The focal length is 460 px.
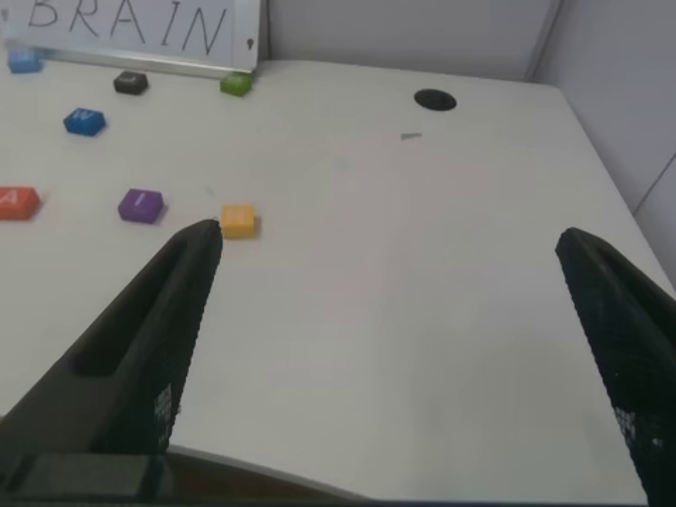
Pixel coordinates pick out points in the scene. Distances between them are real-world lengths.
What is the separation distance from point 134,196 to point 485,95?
48.8 cm

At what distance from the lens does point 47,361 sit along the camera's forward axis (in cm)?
32.3

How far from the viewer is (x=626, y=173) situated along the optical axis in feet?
1.747

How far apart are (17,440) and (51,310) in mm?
335

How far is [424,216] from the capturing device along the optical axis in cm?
46.0

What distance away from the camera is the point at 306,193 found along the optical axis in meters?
0.470

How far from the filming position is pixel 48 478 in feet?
0.201

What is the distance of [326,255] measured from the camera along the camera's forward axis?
1.354ft

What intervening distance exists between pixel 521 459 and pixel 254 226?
0.281m

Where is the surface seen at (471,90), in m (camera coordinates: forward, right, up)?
(0.655, 0.193, 0.235)

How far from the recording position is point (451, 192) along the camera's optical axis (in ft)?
1.611

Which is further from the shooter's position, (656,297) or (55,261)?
(55,261)

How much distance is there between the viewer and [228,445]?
0.292m

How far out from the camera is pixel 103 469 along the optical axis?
2.46 inches

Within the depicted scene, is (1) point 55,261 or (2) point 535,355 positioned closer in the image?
(2) point 535,355

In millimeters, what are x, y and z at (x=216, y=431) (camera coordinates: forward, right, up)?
(297, -79, -116)

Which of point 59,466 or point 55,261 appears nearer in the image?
point 59,466

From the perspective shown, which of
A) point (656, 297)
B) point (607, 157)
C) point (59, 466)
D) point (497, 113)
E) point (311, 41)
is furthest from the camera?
point (311, 41)

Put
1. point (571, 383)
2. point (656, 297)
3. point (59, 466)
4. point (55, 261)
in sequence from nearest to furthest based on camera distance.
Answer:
point (59, 466)
point (656, 297)
point (571, 383)
point (55, 261)

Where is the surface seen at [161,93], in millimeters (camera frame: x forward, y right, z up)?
(583, -222, 201)

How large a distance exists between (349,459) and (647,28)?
562 millimetres

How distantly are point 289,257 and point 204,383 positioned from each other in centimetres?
13.5

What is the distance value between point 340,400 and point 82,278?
0.233 meters
